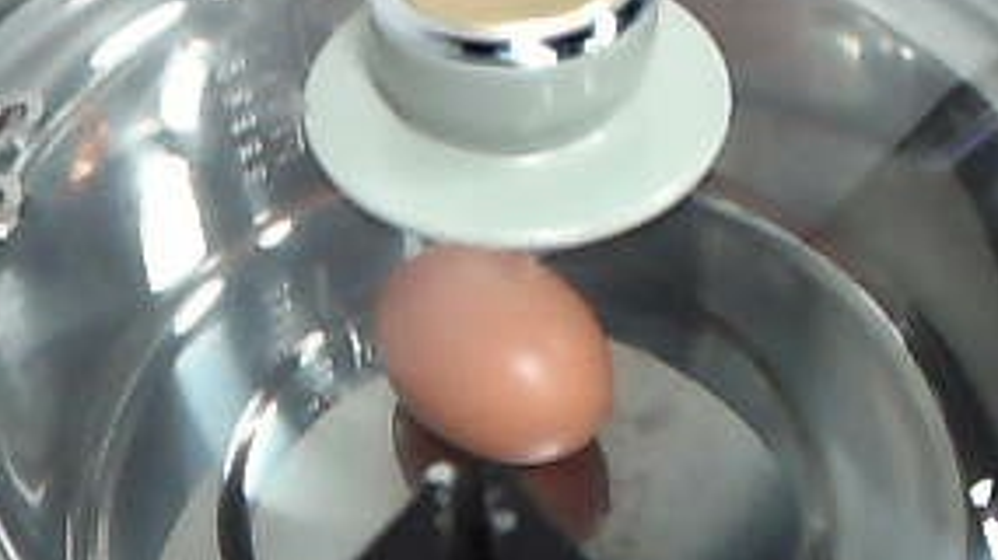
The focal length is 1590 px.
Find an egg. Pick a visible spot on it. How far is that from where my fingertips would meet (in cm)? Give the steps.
Where the fingertips would meet: pixel (469, 523), depth ≈ 13.3 cm
Egg: pixel (499, 358), depth ≈ 28.1 cm
Ahead = object depth − fingertip depth = 28.1 − 13.3 = 14.8 cm
Right of the fingertips ≈ 0.5 cm
Down from the fingertips ≈ 0.1 cm
Straight-line distance = √(ahead² + right² + down²) = √(14.8² + 0.5² + 0.1²) = 14.8 cm
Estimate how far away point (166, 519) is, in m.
0.342
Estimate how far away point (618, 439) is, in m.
0.385
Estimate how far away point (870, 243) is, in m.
0.354
